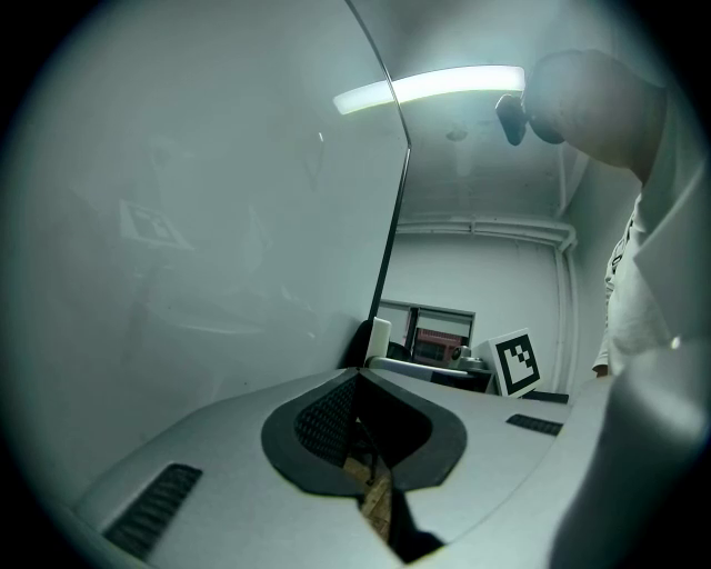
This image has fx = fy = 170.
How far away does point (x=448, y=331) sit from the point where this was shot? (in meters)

around 1.985 m

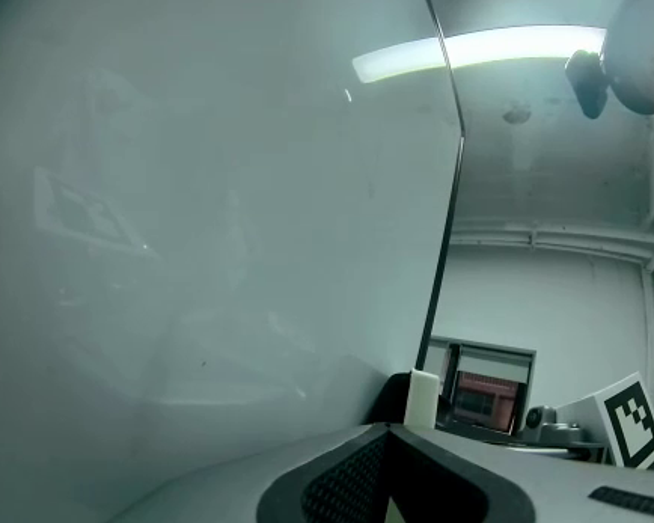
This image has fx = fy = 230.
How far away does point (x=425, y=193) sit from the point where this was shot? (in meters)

around 0.199 m

